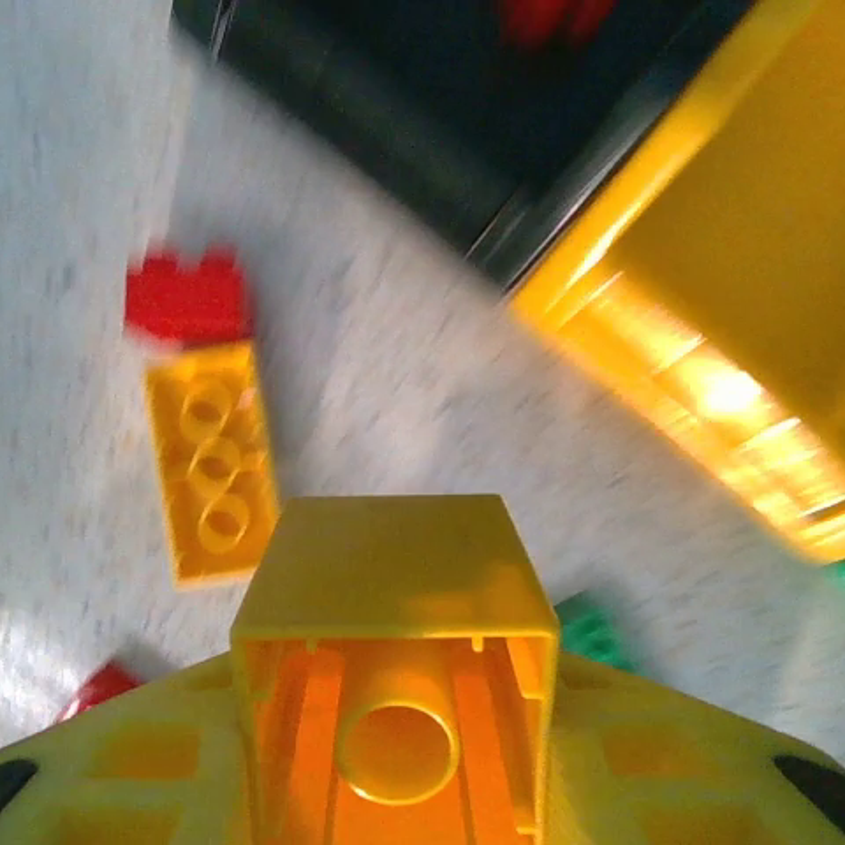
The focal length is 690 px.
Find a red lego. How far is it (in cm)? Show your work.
Pixel: (182, 303)
Opposite edges: (125, 304), (248, 292)
Apparent span = sqrt((248 - 125)**2 + (304 - 292)**2) = 124 px
True span ~ 3.3 cm
Depth = focal length * true span / apparent span = 690 * 3.3 / 124 = 18.4 cm
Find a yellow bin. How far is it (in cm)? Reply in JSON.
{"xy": [749, 282], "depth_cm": 22.3}
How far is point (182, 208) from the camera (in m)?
0.218
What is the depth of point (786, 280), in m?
0.224
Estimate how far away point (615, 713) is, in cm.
7.1
